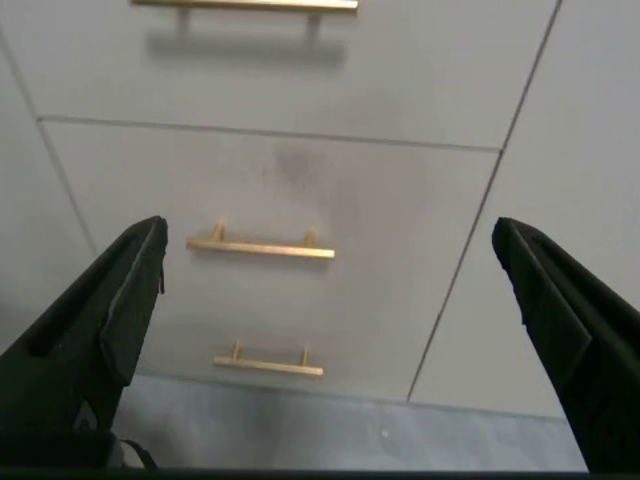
(1) Need to know how much deeper the spot at <180, 223> is than the spot at <412, 134>. [mm] Roughly is fine.
Solution: ~90 millimeters
(2) From where the camera sits, does the spot at <86, 36> lie nearer than the spot at <227, 228>? Yes or no?
Solution: Yes
(3) Estimate the distance from the camera to the spot at <40, 135>. [mm] Roughly is fine.
Solution: ~404 millimeters
(4) Are the camera and the spot at <443, 260> less than 390 millimeters apart? Yes or no?
Solution: No
(5) How far off is the spot at <127, 28> from whoever took this picture in mm? Roughly is fine.
Solution: ~330 millimeters
